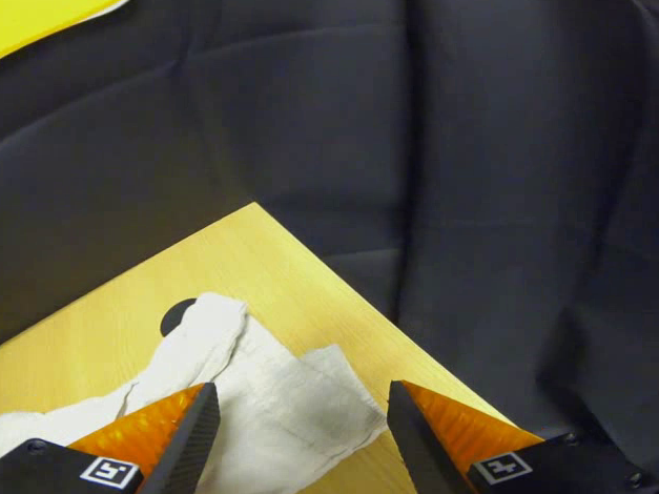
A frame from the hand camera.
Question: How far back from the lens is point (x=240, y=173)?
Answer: 36.9 centimetres

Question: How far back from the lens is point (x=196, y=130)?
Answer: 30.6 centimetres

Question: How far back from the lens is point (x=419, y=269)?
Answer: 44.4 centimetres

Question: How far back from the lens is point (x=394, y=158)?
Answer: 38.8 centimetres

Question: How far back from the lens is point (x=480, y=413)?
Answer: 10.4 centimetres

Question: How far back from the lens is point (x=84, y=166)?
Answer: 25.1 centimetres

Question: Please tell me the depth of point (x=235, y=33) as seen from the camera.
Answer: 26.1 centimetres

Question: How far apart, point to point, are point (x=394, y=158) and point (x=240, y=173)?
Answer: 18.5 centimetres

